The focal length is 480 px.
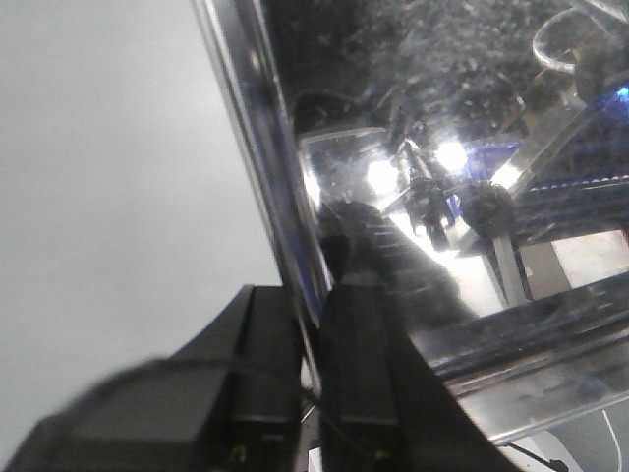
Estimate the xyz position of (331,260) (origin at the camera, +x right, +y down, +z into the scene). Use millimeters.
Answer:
(8, 13, 135)

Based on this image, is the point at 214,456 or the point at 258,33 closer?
the point at 214,456

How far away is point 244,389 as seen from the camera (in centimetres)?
8.1

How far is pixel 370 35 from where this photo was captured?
128 millimetres

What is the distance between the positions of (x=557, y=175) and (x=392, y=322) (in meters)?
0.09

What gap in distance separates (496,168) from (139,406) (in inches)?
4.78

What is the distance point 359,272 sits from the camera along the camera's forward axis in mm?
140

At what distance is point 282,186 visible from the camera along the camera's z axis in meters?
0.12

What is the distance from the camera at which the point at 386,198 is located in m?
0.14

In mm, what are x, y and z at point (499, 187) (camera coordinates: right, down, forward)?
(60, -8, 149)

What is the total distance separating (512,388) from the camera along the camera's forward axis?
16.1 cm

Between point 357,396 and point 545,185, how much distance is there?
10.9 centimetres

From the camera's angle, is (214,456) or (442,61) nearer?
(214,456)

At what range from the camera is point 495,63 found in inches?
5.50

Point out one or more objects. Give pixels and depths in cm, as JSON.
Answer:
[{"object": "silver tray", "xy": [442, 98], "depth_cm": 13.9}]

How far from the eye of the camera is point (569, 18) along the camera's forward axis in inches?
5.52

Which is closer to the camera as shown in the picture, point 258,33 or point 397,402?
point 397,402

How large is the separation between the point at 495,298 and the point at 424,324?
2.6cm
